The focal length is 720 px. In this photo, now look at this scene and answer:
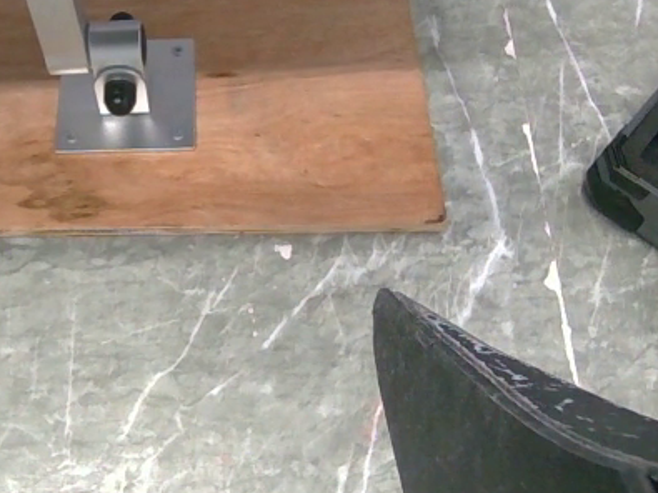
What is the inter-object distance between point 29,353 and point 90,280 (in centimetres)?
6.2

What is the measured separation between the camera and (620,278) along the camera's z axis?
1.686ft

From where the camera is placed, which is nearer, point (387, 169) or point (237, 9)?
point (387, 169)

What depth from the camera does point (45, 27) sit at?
16.39 inches

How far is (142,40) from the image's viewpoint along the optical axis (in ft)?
1.505

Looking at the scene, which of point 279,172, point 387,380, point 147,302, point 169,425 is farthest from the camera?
point 279,172

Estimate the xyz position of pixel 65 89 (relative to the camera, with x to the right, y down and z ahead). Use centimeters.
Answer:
(-19.2, -11.6, 50.1)

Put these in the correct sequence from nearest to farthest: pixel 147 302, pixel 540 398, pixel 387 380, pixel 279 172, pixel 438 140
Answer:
pixel 540 398 < pixel 387 380 < pixel 147 302 < pixel 279 172 < pixel 438 140

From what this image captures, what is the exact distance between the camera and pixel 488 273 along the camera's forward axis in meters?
0.502

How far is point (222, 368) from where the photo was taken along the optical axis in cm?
44.9

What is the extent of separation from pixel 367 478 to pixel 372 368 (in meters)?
0.066

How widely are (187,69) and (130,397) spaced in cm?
24.4

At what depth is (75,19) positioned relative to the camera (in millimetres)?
416

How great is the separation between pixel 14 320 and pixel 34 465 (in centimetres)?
9.3

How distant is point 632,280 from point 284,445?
256 mm

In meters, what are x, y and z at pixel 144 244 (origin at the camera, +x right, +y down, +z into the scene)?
(-0.126, -0.002, 0.477)

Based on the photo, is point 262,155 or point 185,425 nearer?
point 185,425

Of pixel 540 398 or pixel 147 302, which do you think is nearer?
pixel 540 398

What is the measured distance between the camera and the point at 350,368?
1.513 feet

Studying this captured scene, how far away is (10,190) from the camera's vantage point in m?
0.466

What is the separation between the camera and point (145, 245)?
47.6 centimetres

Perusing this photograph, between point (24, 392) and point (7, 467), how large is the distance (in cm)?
4.5

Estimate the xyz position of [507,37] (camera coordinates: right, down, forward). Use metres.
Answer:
(0.138, -0.166, 0.594)
